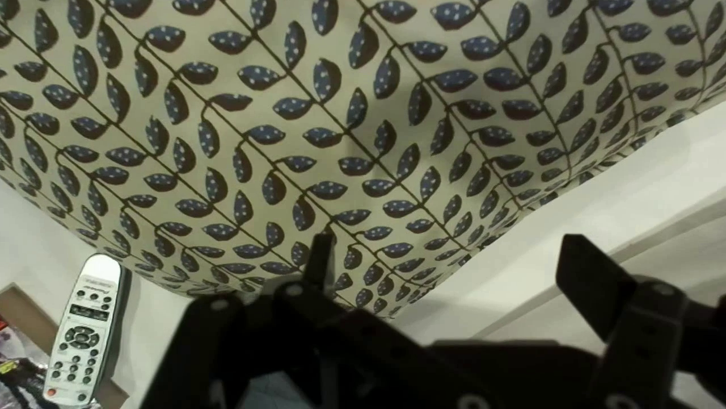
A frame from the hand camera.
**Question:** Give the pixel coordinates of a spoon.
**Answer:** not found

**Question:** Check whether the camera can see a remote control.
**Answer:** yep

